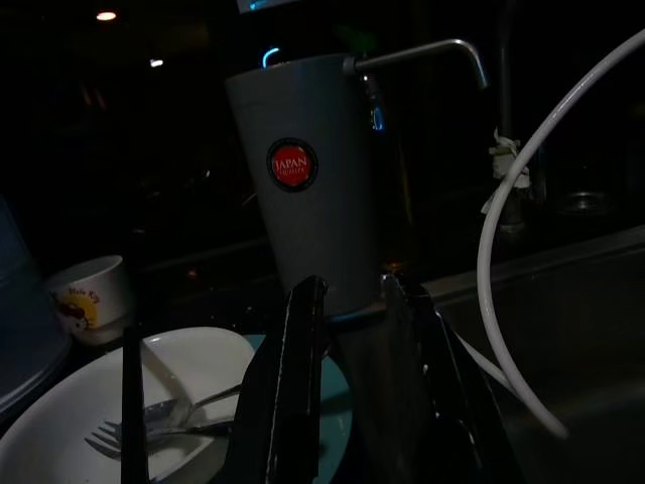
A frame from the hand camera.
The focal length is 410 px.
Where in the image can you see a white bowl? -> <92, 403>
Can you tell how far pixel <256, 417> is from the camera? -> 67 mm.
which is nearer, pixel <323, 195> or pixel <69, 411> -> Pixel <69, 411>.
